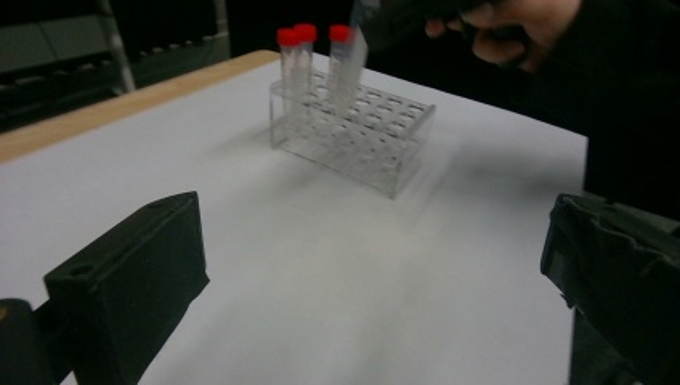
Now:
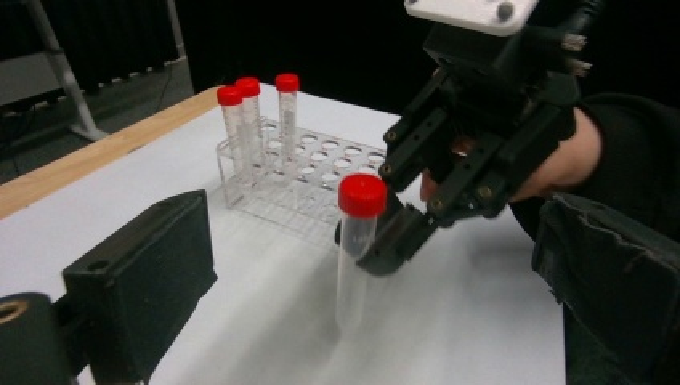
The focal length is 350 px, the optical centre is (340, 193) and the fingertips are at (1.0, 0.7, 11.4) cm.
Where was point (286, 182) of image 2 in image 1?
[331, 123]
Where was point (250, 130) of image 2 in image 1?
[302, 75]
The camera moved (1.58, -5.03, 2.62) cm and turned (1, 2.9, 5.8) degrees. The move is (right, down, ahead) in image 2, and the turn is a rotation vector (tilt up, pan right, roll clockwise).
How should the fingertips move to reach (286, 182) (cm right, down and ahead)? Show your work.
Match in image 1: (331, 123)
Lens distortion: small
Without the rotation = (331, 123) rotated by (-1, -2.9, -5.8) degrees = (307, 131)
Parallax in y = 131 − 182 = -51 px
Pixels from centre = 131 − 193 = -62 px
Depth = (focal length × move down − pixels from centre × move ahead) ÷ parallax = (350 × (-5.03) − (-62) × 2.62) ÷ (-51) = (-1760.5 − (-162.44)) ÷ (-51) = -1598.06 ÷ (-51) = 31.3 cm
Right of the camera = (x − centre x) × depth ÷ focal length = (286 − 340) × 31.3 ÷ 350 = -4.8 cm
Down from the camera = (y − centre y) × depth ÷ focal length = (182 − 193) × 31.3 ÷ 350 = -1.0 cm
From the fingertips = (right, down, depth) − fingertips = (-4.8, -1.0, 31.3) − (1.0, 0.7, 11.4) = (-5.8, -1.7, 19.9) cm
If I closed now, would that point be between the fingertips? no
